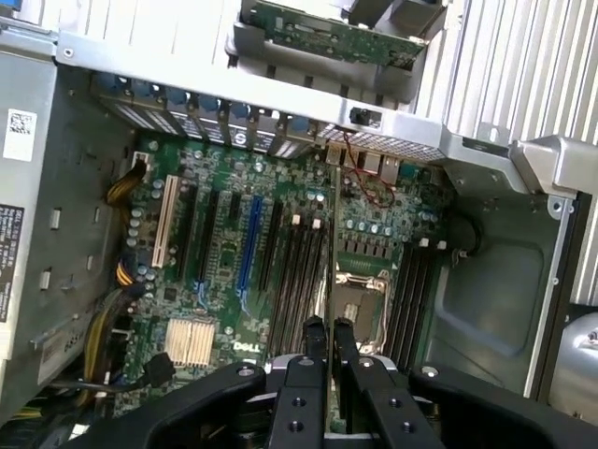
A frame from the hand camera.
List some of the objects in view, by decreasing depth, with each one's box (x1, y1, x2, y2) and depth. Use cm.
1. shiny silver metal object: [549, 313, 598, 425], 42.2 cm
2. green computer motherboard: [115, 134, 451, 415], 36.0 cm
3. green circuit board: [250, 0, 426, 70], 32.4 cm
4. black cable connector: [49, 353, 176, 394], 31.0 cm
5. black cable connector: [121, 282, 146, 298], 28.9 cm

